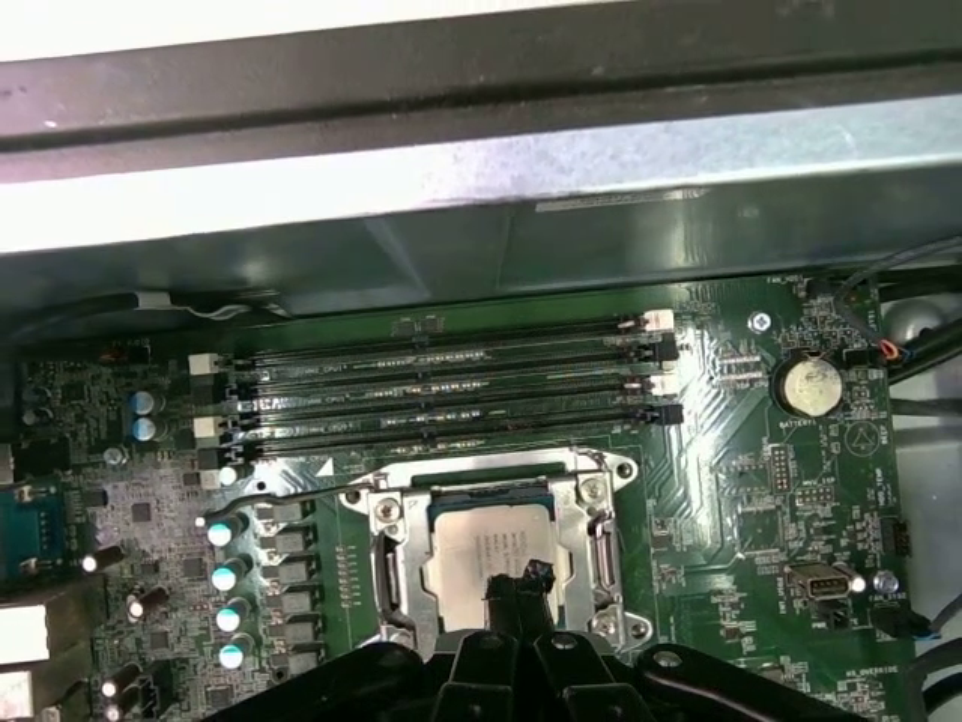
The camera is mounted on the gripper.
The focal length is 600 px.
From the lens, the cpu is about 20.0 cm away.
The round coin cell battery has a depth from the camera of 20.3 cm.
Measured from the camera, the green motherboard is 20.9 cm away.
The real-world width of the round coin cell battery is close to 2.3 cm.
